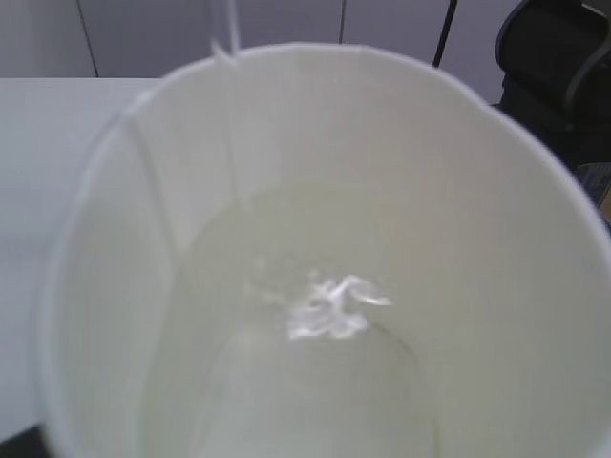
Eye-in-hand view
Tell me how far into the scene pixel (351, 19) sits, measured from the camera. Round it.
=> approximately 1.5 meters
Checking: how far is pixel (236, 31) from my camera right now? Round it.
=> approximately 1.5 meters
Report the depth value at pixel (18, 251). Round it.
=> approximately 0.3 meters
What's the z-distance of pixel (50, 175) from the camera? Round it.
=> approximately 0.4 meters
How far apart are pixel (351, 19) and pixel (43, 196) in real space, point to point? Round it.
=> approximately 1.4 meters
